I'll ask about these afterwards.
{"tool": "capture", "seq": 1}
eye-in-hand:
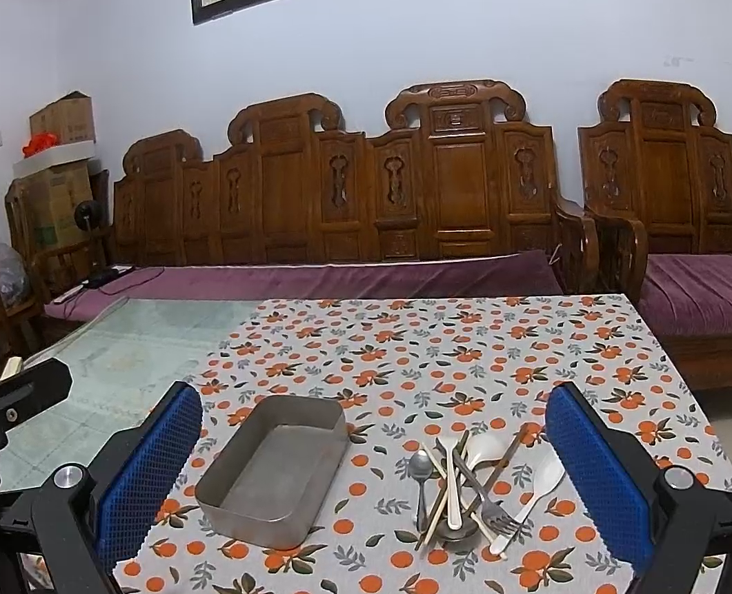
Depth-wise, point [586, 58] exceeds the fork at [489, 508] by 0.8 m.
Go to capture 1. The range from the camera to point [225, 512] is 0.4 m.
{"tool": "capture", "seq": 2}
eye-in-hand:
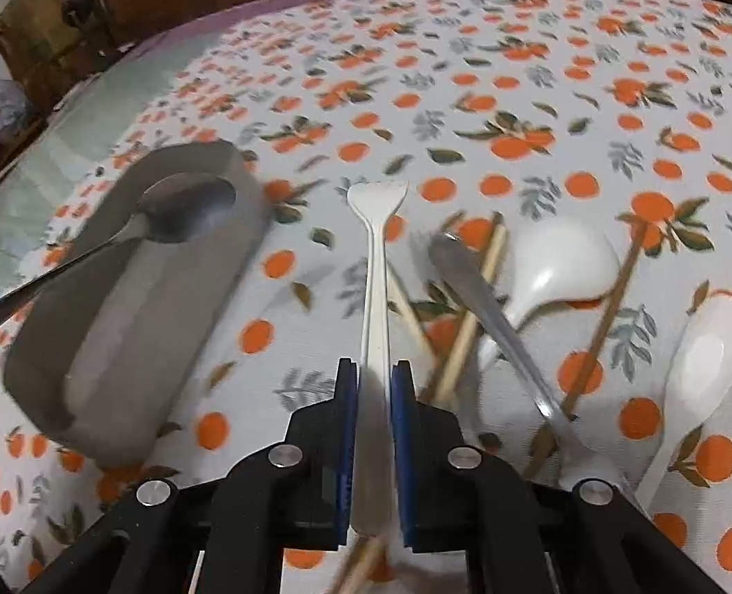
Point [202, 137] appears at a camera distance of 0.4 m.
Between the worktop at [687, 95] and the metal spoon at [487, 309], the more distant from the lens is the worktop.
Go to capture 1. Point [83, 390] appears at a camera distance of 0.7 m.
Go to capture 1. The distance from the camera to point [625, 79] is 1.2 m.
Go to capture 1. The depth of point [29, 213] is 1.6 m.
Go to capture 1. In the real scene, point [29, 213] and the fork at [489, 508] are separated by 2.3 m, point to point.
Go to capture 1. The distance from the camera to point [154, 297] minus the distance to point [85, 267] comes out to -0.3 m.
